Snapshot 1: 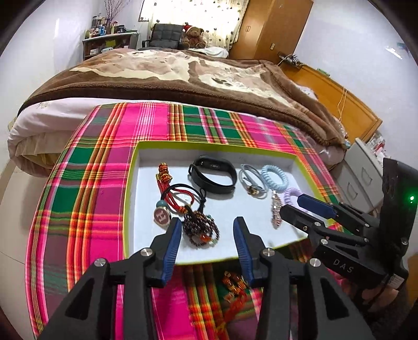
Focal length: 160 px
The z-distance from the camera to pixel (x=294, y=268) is 6.7 cm.
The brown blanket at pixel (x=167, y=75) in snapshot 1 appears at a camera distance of 61.6 cm.
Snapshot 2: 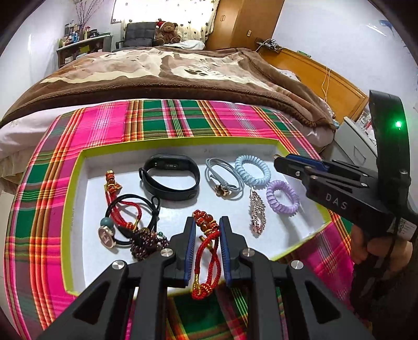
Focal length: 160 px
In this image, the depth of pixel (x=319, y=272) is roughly 14.0 cm.
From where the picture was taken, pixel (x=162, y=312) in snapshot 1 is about 10.8 cm away.
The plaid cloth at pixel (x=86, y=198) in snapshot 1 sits 15.5 cm from the camera.
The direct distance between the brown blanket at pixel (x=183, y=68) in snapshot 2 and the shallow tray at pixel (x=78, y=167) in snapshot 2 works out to 83.9 cm.
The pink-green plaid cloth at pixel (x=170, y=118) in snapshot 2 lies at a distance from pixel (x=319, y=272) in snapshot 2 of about 32.8 cm.
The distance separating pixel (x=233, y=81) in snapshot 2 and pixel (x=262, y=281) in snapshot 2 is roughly 86.7 cm.
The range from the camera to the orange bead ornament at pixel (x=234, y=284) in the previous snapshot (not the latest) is 13.9 cm.
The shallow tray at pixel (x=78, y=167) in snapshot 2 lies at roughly 13.1 cm from the camera.
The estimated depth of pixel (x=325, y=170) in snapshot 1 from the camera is 33.8 cm.
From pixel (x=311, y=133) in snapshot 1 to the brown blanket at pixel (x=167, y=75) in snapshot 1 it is 71.2 cm.
